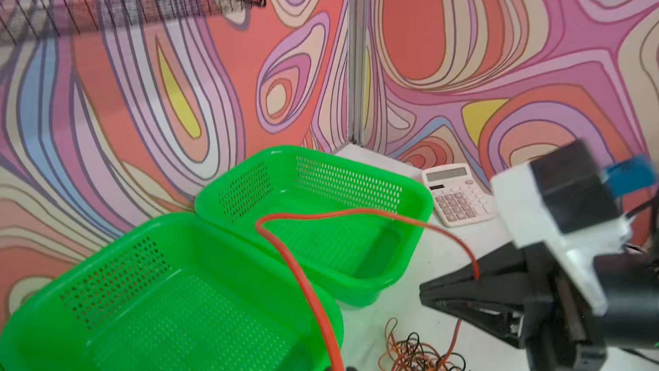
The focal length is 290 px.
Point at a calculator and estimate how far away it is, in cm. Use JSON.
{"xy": [465, 205], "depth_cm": 62.0}
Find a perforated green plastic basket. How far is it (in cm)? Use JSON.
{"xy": [164, 362], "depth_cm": 41.1}
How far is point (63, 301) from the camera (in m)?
0.399
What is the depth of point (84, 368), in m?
0.400
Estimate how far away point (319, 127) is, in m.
0.776
